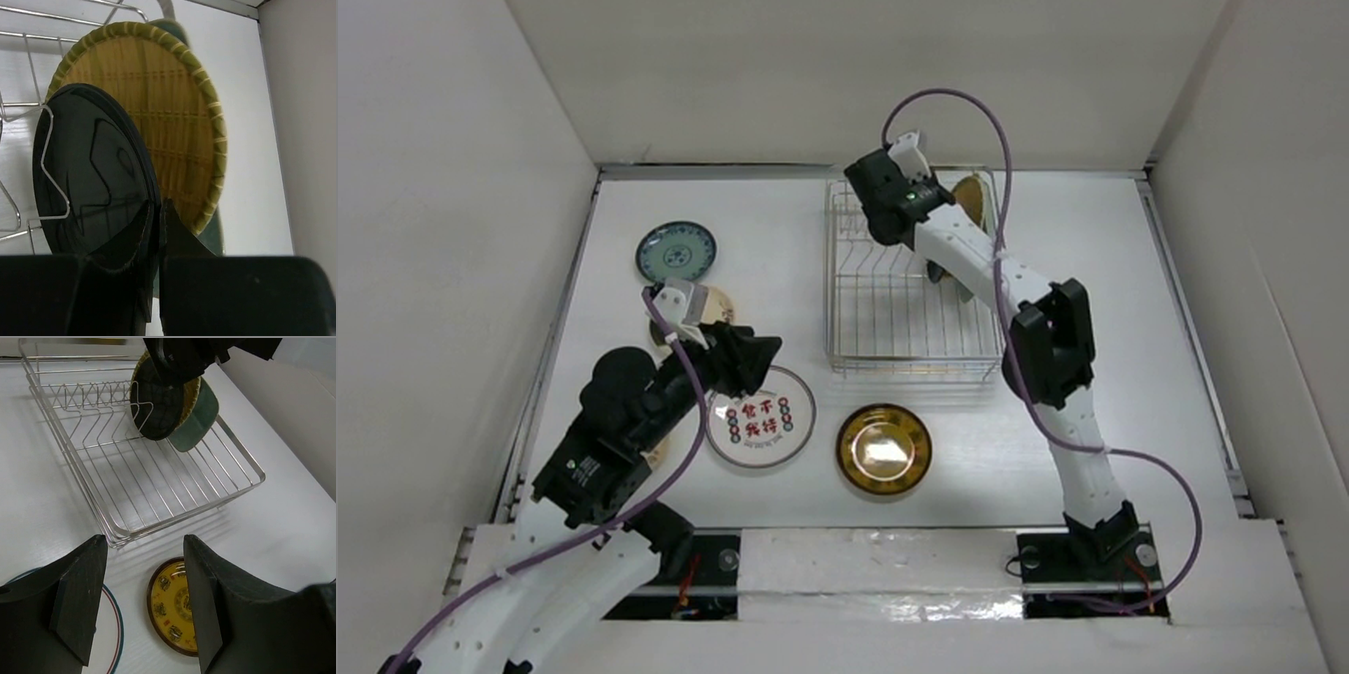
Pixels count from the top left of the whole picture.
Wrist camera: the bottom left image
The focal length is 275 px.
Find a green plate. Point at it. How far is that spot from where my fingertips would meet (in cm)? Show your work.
Where the fingertips would meet: at (144, 540), depth ≈ 14.9 cm
Green plate: at (201, 415), depth ≈ 50.1 cm
Ahead = object depth − fingertip depth = 50.1 − 14.9 = 35.2 cm
Right of the fingertips ≈ 9.1 cm
Down from the fingertips ≈ -18.8 cm
Straight-line distance = √(ahead² + right² + down²) = √(35.2² + 9.1² + (-18.8)²) = 40.9 cm
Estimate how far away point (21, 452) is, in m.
0.47
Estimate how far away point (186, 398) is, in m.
0.50
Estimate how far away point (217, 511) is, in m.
0.56
